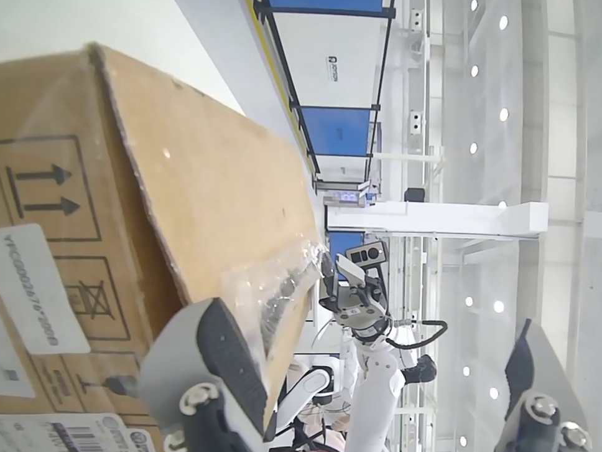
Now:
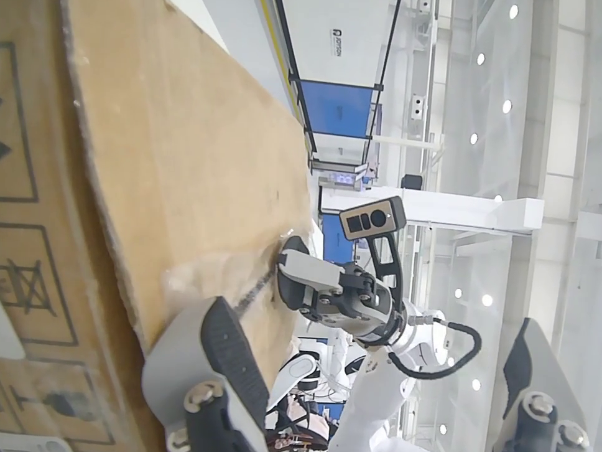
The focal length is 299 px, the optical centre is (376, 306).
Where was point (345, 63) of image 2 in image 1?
[342, 87]
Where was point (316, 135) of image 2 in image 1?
[319, 157]
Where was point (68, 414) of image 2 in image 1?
[121, 394]
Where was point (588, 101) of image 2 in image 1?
[584, 103]
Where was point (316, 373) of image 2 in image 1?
[330, 387]
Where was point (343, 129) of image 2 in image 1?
[344, 149]
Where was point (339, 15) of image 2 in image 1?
[334, 43]
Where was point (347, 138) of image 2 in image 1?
[348, 157]
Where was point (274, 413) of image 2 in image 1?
[291, 430]
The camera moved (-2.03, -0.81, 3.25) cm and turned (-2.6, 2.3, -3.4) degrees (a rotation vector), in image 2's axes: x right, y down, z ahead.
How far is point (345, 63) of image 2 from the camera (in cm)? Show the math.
Same point in image 1: (342, 87)
Lens distortion: too large to triangulate
Depth ≈ 305.8 cm
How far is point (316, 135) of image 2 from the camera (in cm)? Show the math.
Same point in image 1: (319, 157)
Lens distortion: small
Without the rotation = (319, 157) rotated by (2.6, -2.3, 3.4) degrees = (315, 135)
Parallax in x = 315 - 316 = -1 px, too small to triangulate
Depth ≈ 459.6 cm
